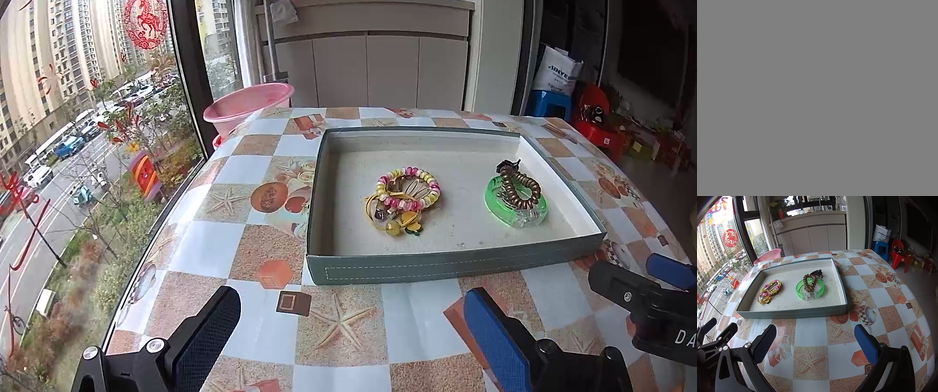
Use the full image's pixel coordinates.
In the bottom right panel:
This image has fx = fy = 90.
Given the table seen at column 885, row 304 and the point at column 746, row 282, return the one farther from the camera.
The point at column 746, row 282 sits farther back.
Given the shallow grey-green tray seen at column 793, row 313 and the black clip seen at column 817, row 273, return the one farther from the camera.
The black clip sits farther back.
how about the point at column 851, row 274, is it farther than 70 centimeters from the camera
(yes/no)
No
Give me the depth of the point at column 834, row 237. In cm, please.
Its depth is about 118.6 centimeters.
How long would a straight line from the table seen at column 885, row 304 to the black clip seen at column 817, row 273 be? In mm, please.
Somewhere around 208 millimeters.
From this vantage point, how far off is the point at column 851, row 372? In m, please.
Somewhere near 0.111 meters.
